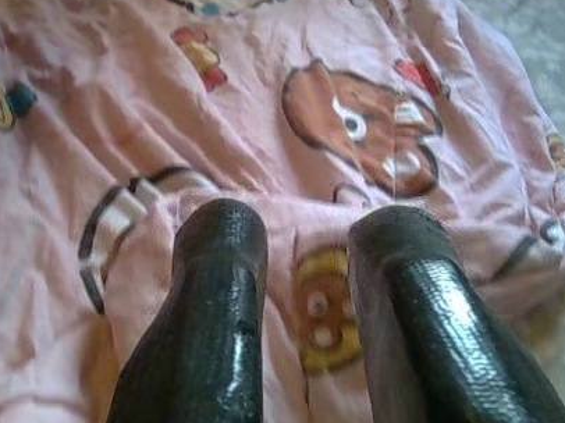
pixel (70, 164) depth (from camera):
49.3 cm
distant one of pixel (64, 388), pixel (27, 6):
pixel (27, 6)
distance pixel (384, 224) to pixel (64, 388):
28.6 cm
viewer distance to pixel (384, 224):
9.2 cm
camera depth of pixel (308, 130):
56.5 cm
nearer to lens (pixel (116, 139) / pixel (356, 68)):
pixel (116, 139)
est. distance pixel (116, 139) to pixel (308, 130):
18.9 cm
